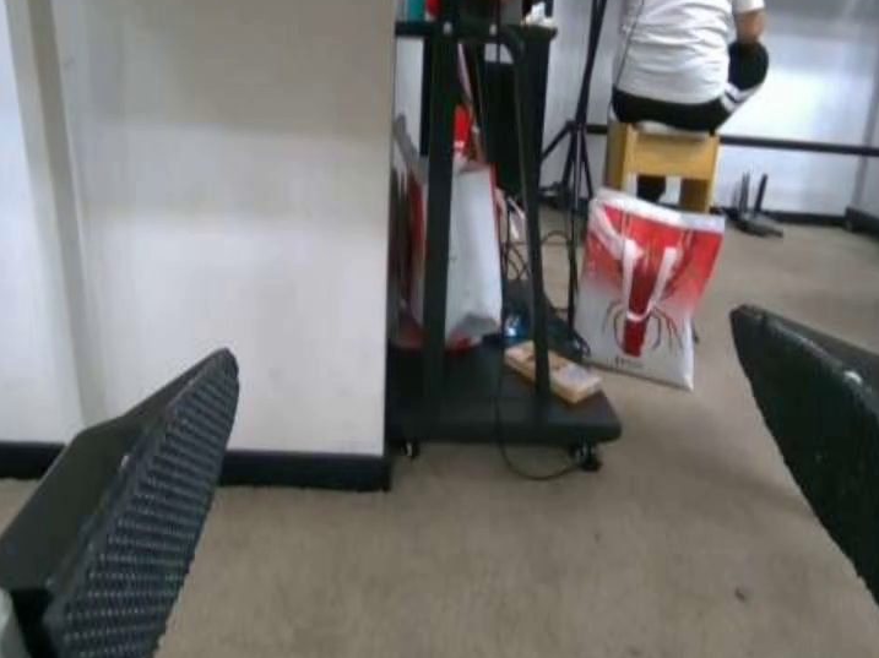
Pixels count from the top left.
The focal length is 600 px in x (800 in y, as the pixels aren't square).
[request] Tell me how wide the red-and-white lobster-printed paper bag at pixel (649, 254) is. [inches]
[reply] 10.3 inches
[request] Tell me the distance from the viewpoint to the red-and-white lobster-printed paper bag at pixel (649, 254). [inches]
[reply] 52.9 inches
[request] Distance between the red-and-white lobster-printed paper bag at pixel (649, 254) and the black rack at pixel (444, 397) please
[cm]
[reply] 57.2 centimetres
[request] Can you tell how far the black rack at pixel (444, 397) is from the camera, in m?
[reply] 1.088 metres
